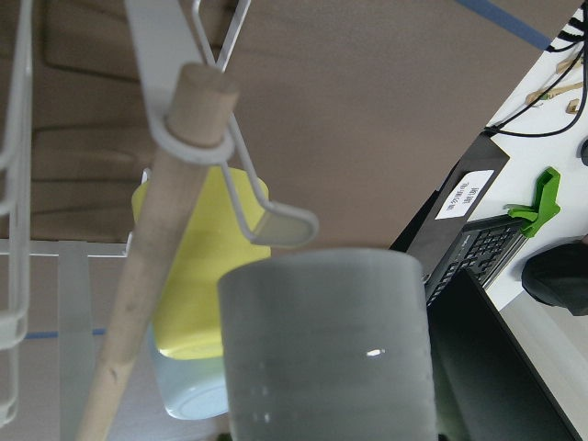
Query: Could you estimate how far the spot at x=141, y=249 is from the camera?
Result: 0.120m.
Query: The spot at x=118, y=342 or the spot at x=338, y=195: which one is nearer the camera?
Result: The spot at x=118, y=342.
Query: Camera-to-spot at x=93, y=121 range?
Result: 0.269m.
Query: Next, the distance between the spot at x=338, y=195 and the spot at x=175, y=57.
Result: 0.286m.
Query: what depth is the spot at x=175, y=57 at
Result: 0.129m.
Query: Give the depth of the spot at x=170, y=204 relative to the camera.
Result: 0.109m.
